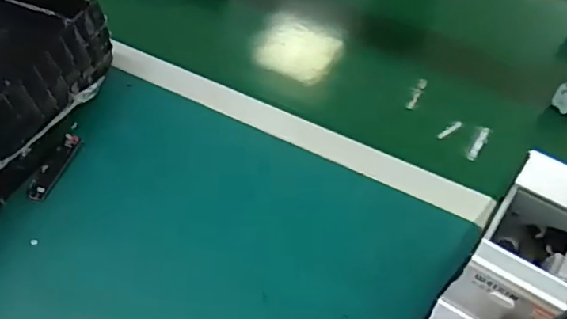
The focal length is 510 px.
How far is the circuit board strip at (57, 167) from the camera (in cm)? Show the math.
Endpoints: (77, 135), (31, 199)
Real size ≈ 9.1 cm
Apparent size = √((77 - 31)² + (199 - 135)²) = 79 px
Depth = focal length · real size / apparent size = 510 · 9.1 / 79 = 58.7 cm
